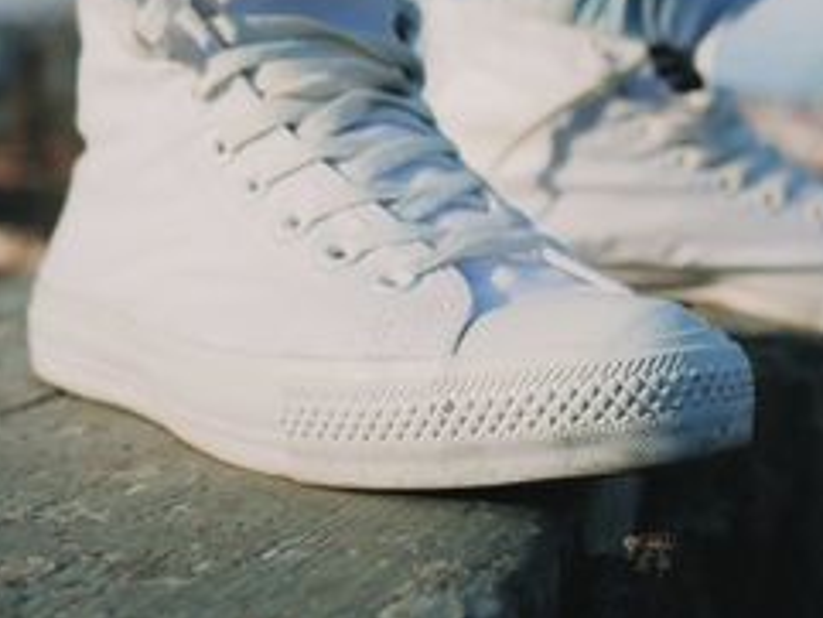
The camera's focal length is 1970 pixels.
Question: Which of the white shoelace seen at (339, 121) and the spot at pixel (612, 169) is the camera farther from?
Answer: The spot at pixel (612, 169)

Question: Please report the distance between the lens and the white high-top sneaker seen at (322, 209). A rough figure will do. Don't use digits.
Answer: Six hundred fifty millimetres

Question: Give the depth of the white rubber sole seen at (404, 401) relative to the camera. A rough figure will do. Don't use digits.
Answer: Six hundred six millimetres

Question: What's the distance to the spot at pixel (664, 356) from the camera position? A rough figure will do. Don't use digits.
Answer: Five hundred ninety-six millimetres

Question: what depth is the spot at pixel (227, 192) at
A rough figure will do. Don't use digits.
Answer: Six hundred seventy-two millimetres

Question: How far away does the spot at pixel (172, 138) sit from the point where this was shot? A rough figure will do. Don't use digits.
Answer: Six hundred ninety-two millimetres

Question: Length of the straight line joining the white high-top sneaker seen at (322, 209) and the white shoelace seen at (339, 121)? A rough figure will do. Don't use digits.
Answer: Thirty-nine millimetres

